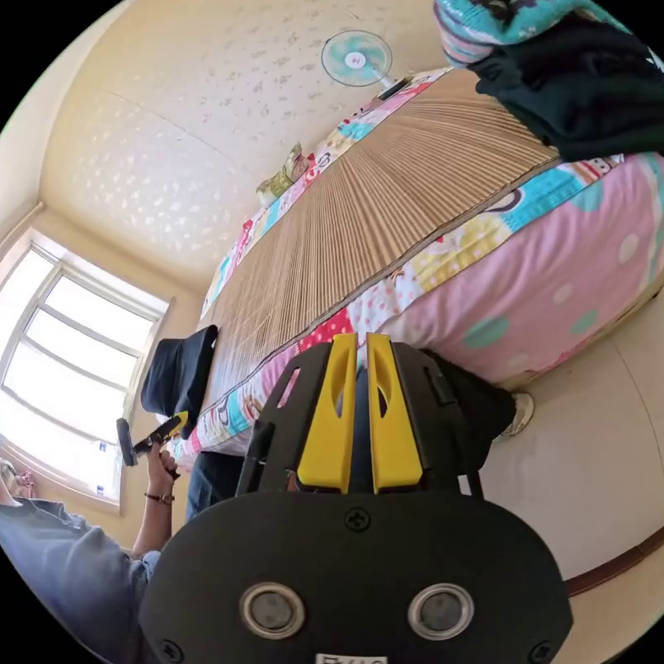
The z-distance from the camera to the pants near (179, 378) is 1.202 m.
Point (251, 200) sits 2.164 m from the camera.
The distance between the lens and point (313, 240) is 0.754 m.
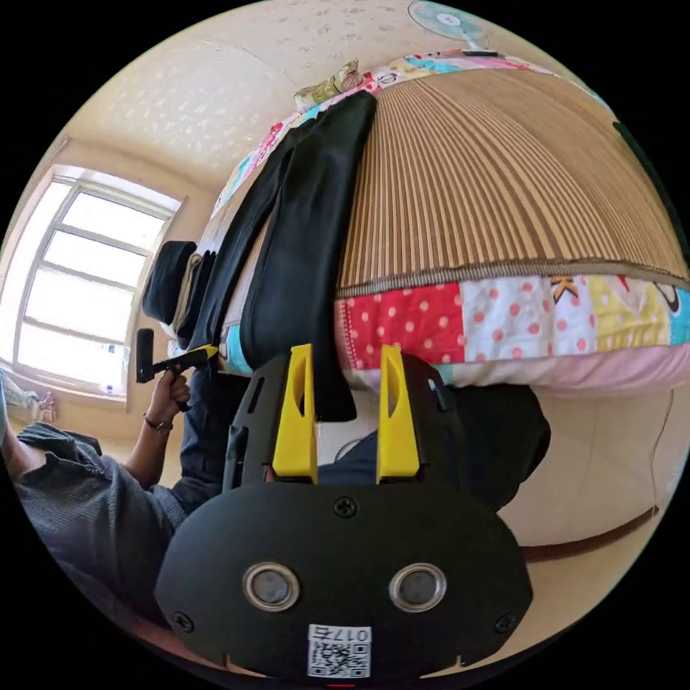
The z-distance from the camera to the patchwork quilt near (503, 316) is 0.159 m.
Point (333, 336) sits 0.290 m from the camera.
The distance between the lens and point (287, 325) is 0.326 m.
